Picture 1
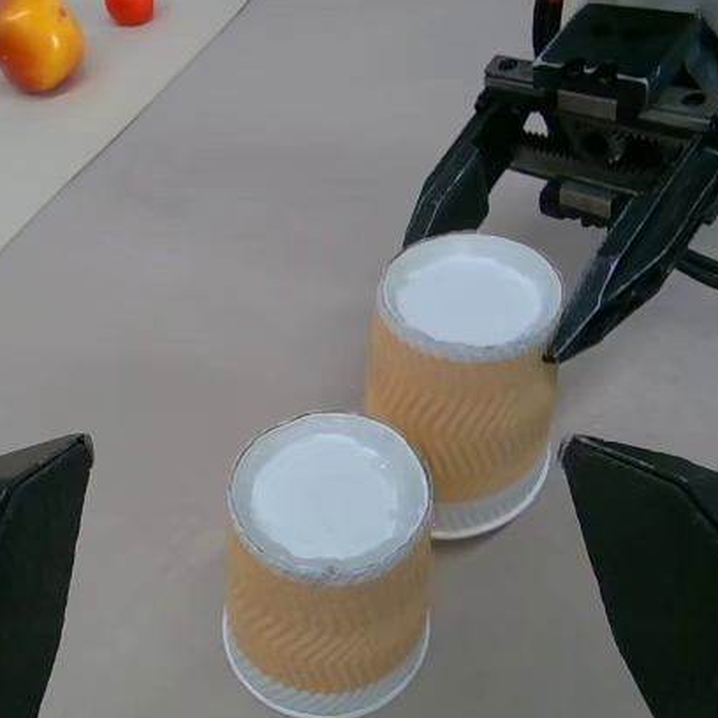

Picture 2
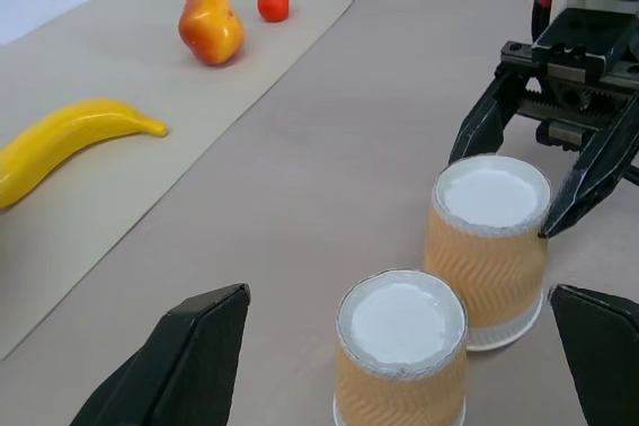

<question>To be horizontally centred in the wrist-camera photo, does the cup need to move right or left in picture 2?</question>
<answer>left</answer>
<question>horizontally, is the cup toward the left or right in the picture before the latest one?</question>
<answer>right</answer>
